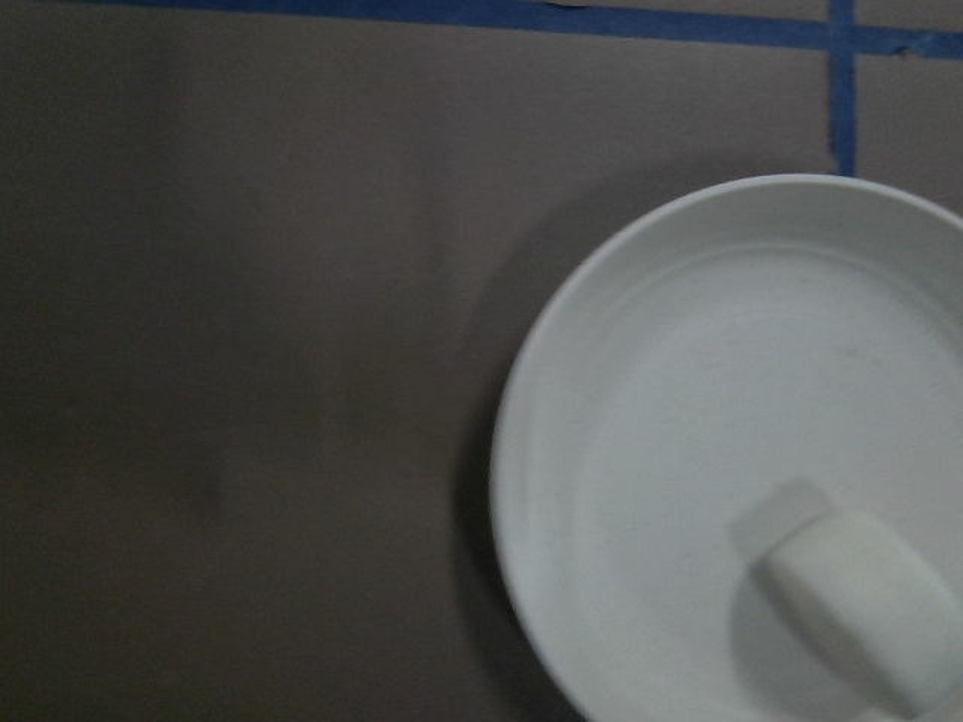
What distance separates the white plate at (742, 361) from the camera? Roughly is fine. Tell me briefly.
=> Estimated at 0.23 m.
